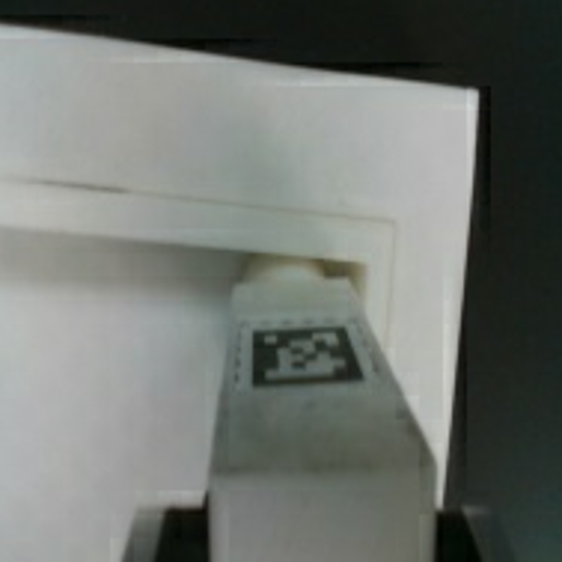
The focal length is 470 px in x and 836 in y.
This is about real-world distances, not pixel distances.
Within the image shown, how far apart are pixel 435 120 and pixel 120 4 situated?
0.091 m

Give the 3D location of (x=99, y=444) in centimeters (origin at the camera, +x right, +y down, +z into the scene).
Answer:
(-5.9, 3.0, 15.3)

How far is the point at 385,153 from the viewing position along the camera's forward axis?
4.83 inches

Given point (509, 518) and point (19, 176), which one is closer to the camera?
point (19, 176)

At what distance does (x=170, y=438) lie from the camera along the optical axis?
0.155 m

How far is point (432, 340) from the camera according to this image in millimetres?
130

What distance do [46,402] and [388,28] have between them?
126 mm

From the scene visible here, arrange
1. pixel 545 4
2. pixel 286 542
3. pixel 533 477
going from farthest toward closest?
pixel 533 477
pixel 545 4
pixel 286 542

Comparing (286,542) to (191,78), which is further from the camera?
(191,78)

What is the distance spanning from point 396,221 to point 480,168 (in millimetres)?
46

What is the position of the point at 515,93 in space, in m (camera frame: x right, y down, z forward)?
(0.075, -0.034, 0.152)

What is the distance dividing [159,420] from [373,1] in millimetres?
101

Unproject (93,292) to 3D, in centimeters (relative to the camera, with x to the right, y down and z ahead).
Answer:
(-5.8, 0.2, 14.7)

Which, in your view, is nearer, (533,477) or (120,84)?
(120,84)

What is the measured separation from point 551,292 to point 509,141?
0.113 feet

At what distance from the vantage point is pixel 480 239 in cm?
15.7

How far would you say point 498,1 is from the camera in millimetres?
148

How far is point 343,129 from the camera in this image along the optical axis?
12.1 centimetres

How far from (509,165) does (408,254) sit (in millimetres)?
53

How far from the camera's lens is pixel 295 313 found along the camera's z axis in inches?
3.95

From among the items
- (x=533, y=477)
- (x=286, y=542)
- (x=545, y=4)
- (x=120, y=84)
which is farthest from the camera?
(x=533, y=477)

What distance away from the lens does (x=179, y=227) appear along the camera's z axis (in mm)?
120

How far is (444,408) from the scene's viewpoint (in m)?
0.133
